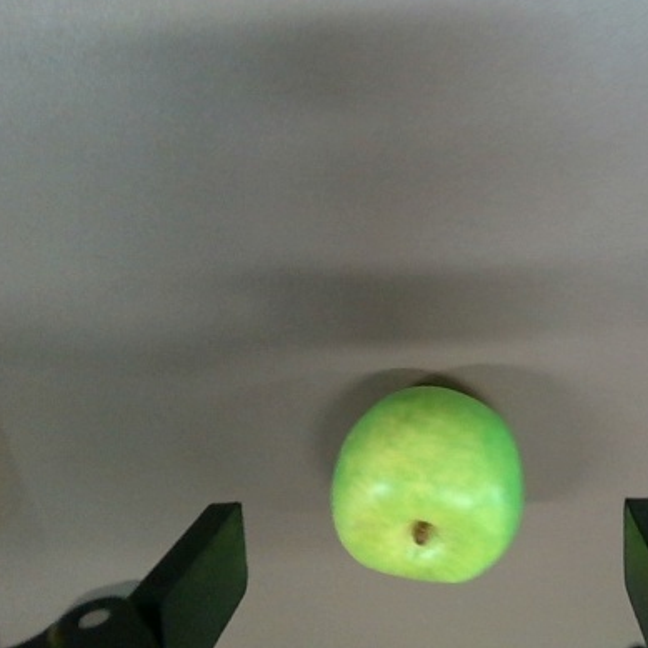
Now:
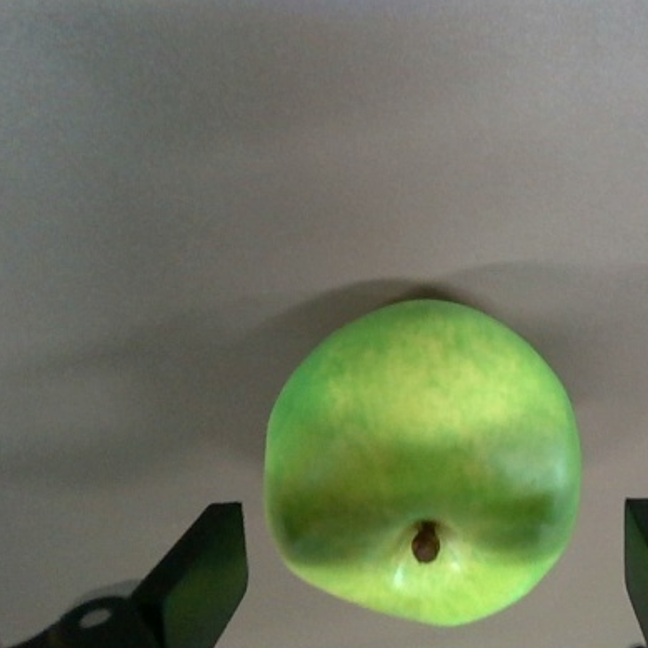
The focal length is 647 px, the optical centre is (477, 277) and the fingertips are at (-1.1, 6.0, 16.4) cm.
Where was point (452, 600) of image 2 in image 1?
[448, 565]
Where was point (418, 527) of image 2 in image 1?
[415, 525]
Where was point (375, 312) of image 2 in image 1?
[398, 393]
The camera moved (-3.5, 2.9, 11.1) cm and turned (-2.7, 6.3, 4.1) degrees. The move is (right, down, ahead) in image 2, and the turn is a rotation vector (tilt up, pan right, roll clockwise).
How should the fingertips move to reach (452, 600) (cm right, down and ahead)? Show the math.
Match in image 1: (448, 565)
Lens distortion: small
With the camera's turn undone = (448, 565) rotated by (2.7, -6.3, -4.1) degrees = (397, 535)
Parallax in y = 535 − 600 = -65 px
Pixels from centre = 535 − 277 = 258 px
Depth = (focal length × move down − pixels from centre × move ahead) / parallax = (647 × 2.9 − 258 × 11.1) / (-65) = (1876.3 − 2863.8) / (-65) = -987.5 / (-65) = 15.2 cm
Right of the camera = (x − centre x) × depth / focal length = (452 − 477) × 15.2 / 647 = -0.6 cm
Down from the camera = (y − centre y) × depth / focal length = (600 − 277) × 15.2 / 647 = 7.6 cm
Offset = (right, down, depth) − fingertips = (-0.6, 7.6, 15.2) − (-1.1, 6.0, 16.4) = (0.5, 1.6, -1.2) cm
Between the fingers? maybe
